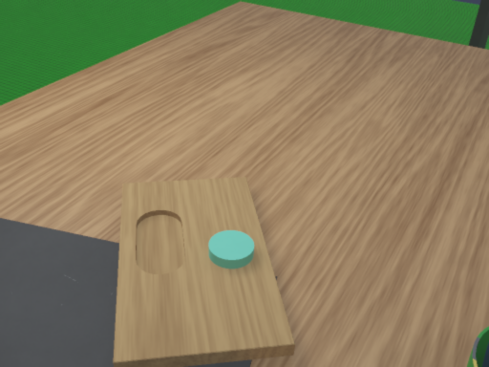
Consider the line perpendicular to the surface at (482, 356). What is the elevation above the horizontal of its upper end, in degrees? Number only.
5
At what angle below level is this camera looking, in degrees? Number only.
34
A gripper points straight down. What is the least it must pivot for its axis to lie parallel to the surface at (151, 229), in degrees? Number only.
90
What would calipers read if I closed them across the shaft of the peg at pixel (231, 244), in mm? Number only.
37
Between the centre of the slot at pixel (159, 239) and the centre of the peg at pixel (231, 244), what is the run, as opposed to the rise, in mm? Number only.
61
